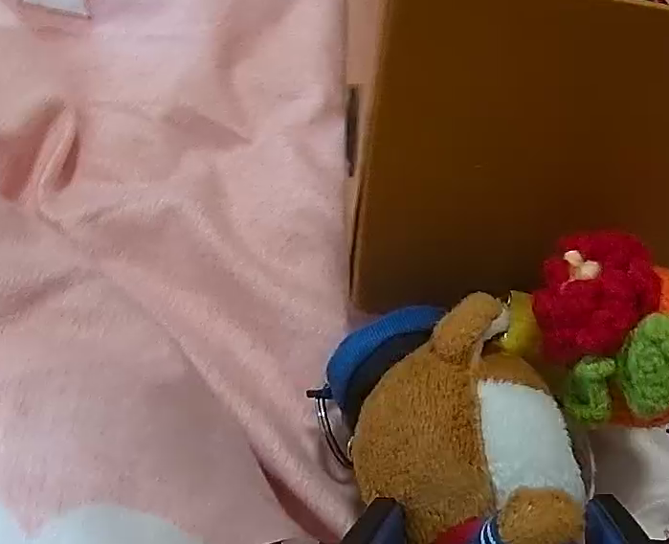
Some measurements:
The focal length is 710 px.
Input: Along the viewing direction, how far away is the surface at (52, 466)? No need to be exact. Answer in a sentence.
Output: The range from the camera to the surface at (52, 466) is 14 centimetres.
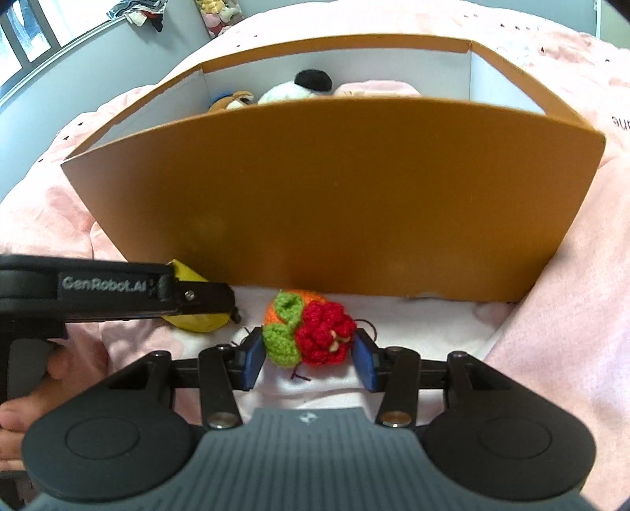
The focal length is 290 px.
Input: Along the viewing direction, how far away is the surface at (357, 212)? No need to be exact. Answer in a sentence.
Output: The range from the camera to the surface at (357, 212) is 12 centimetres.
